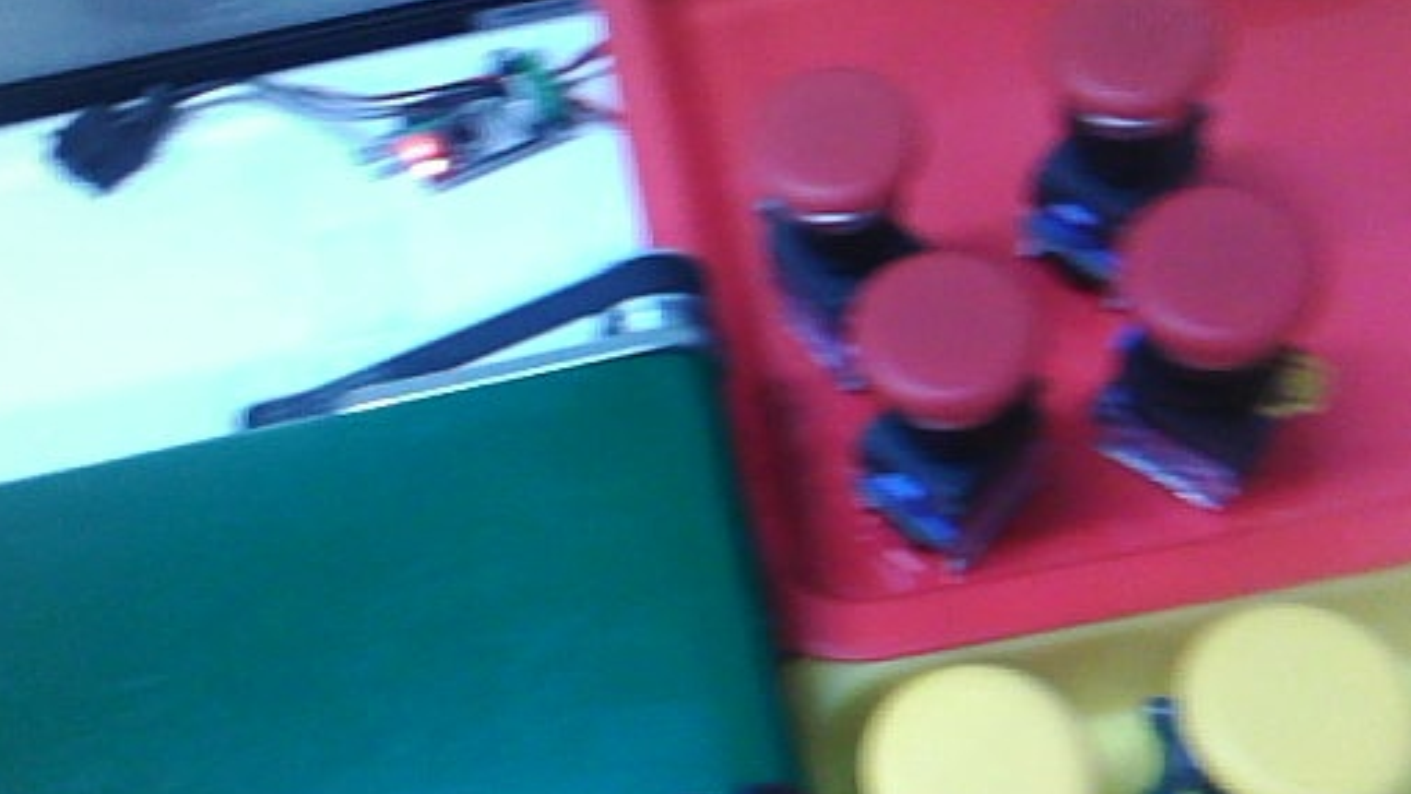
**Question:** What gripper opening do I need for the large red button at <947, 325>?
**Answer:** Close to 3.5 centimeters.

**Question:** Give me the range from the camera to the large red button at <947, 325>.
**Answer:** Maybe 26.8 centimeters.

